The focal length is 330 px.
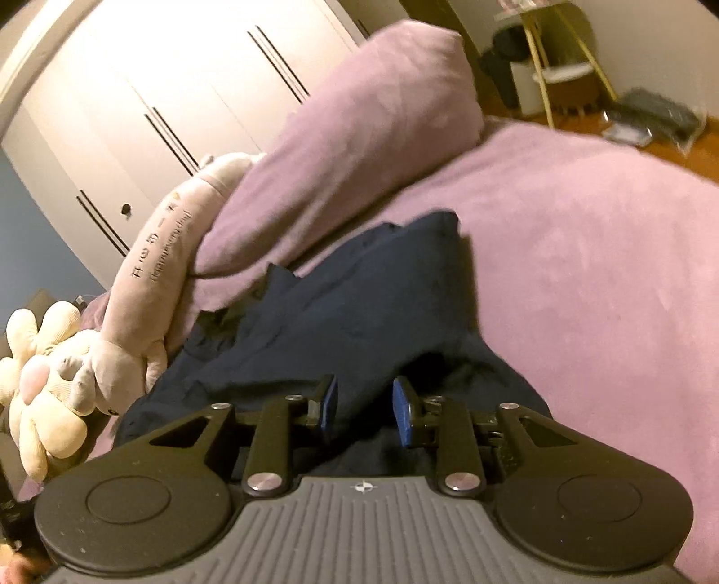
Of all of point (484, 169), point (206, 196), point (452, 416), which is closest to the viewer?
point (452, 416)

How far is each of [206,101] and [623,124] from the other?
226.5cm

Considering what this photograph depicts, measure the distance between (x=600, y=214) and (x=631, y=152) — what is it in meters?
0.137

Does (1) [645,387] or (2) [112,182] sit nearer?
(1) [645,387]

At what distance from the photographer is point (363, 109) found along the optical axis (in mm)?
413

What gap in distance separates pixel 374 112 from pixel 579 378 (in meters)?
0.415

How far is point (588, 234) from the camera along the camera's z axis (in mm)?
217

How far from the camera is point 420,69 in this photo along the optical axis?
0.395 meters

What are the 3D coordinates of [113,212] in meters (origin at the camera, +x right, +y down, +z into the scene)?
(-1.737, -0.647, 1.776)

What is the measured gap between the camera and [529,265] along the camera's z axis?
239mm

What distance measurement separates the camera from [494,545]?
0.131ft

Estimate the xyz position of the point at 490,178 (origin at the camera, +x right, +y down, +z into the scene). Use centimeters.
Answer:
(15.1, -15.4, 36.4)

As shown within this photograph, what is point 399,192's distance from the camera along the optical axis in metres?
0.469

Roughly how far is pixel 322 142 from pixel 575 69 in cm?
175.5

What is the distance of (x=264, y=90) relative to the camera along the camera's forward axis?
63.01 inches

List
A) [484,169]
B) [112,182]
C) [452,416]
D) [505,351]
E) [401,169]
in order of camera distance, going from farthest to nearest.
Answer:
[112,182] → [401,169] → [484,169] → [505,351] → [452,416]

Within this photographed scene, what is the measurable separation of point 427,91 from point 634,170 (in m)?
0.300

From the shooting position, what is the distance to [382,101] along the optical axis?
16.00 inches

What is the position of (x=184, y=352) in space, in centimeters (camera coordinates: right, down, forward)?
(-25.8, 6.6, 42.8)

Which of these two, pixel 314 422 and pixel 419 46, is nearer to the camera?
pixel 314 422

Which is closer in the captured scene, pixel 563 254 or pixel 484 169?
pixel 563 254

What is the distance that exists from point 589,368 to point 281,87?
6.712ft

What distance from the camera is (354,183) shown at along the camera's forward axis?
1.473 feet
